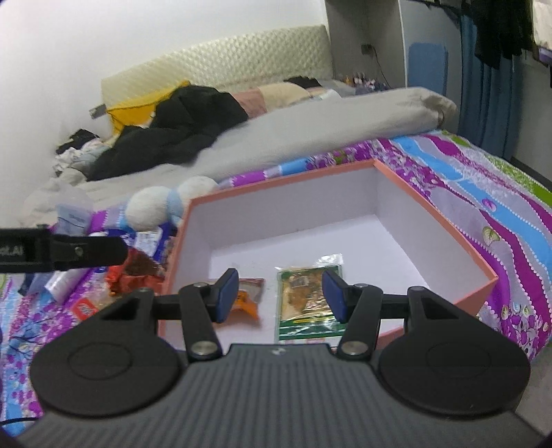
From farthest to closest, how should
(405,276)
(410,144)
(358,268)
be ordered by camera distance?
(410,144), (358,268), (405,276)

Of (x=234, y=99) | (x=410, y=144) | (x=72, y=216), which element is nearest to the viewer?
(x=72, y=216)

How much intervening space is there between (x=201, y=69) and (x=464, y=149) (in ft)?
5.600

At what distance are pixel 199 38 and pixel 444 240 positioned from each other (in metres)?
1.992

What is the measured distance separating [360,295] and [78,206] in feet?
2.192

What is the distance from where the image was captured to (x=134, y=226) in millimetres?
473

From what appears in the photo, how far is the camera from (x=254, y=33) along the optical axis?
5.020 feet

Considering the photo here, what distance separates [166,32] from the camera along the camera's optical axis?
1418mm

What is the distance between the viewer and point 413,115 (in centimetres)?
76.5

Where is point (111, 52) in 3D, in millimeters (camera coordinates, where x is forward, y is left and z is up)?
(1361, 1309, 1242)

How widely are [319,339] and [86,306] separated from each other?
1.360 feet

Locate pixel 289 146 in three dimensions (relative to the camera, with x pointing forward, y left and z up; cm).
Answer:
(66.3, -2.5, 17.7)

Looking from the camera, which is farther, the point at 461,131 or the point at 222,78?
the point at 461,131

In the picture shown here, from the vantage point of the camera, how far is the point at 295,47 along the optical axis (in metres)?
1.634

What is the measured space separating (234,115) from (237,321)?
771 mm

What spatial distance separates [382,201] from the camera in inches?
16.76

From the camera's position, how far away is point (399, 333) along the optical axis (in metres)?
0.153

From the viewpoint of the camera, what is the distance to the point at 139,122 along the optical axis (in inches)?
59.33

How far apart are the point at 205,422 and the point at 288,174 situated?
0.566 metres

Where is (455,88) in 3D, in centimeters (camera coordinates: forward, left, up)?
(165.6, -153.8, 109.6)

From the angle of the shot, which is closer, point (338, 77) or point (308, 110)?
point (308, 110)

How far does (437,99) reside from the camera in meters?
0.798

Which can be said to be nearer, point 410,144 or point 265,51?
point 410,144
